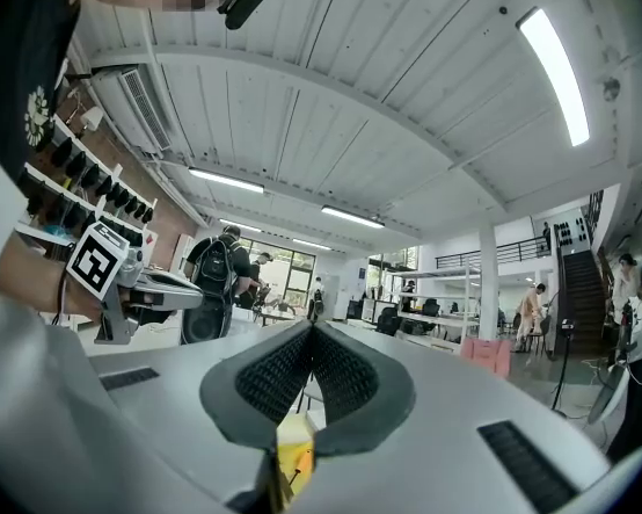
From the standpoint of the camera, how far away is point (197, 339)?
1169 millimetres

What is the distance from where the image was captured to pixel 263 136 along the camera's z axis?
5.991 ft

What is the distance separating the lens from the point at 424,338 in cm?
292.5

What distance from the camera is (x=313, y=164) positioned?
2251 mm

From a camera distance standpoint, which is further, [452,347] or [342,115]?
[452,347]

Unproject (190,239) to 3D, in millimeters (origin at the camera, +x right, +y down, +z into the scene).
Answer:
(-3984, -448, 4591)

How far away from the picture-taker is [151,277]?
0.20m

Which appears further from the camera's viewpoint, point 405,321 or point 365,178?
point 405,321

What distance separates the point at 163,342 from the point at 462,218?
5.37m

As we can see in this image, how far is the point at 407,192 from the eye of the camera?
8.100 feet

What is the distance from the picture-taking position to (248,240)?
17.188 feet

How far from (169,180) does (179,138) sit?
3.461 feet

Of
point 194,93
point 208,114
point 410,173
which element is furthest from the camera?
point 410,173

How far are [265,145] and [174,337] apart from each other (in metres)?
3.21

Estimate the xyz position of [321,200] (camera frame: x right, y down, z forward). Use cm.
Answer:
(1.5, -101.6, 303.1)

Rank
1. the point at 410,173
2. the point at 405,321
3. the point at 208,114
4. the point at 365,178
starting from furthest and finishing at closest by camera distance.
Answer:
the point at 405,321
the point at 365,178
the point at 410,173
the point at 208,114

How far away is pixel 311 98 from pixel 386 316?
3281 mm

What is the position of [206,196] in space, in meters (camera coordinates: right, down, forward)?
(-3.041, -1.549, 3.967)

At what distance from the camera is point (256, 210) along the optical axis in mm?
4415

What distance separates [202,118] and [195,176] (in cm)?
189.8

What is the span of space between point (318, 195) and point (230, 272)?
7.144ft

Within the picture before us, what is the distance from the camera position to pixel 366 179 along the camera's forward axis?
2391mm

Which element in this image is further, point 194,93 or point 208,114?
point 208,114
